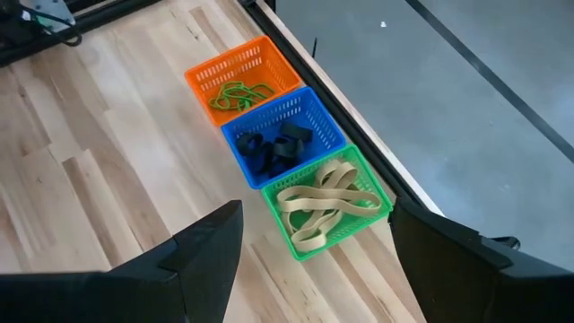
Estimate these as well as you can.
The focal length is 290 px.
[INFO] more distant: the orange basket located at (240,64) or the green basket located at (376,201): the orange basket
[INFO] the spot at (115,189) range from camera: 0.444m
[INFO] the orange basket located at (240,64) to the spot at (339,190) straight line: 0.272m
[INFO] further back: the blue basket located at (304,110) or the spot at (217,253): the blue basket located at (304,110)
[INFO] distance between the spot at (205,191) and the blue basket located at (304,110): 0.208m
